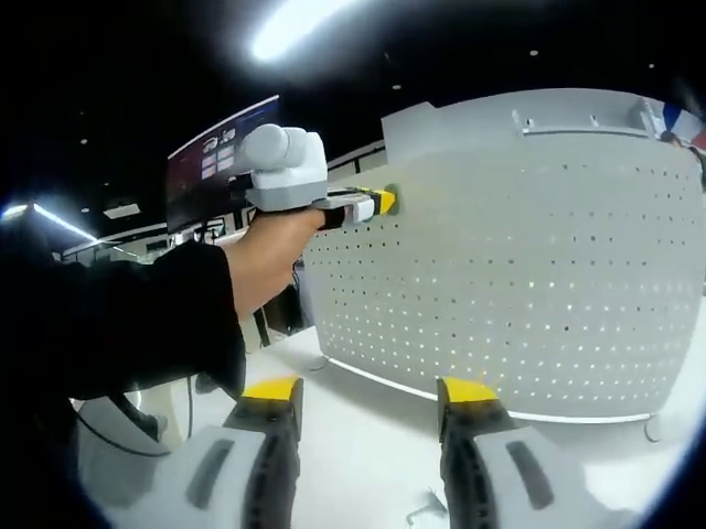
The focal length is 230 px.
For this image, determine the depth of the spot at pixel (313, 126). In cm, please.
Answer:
Maybe 293.4 centimetres.
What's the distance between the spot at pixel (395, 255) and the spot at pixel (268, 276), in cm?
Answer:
Approximately 19.4 centimetres.
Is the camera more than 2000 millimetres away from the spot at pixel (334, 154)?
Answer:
Yes.
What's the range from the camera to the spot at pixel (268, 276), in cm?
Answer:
Approximately 18.3 centimetres.
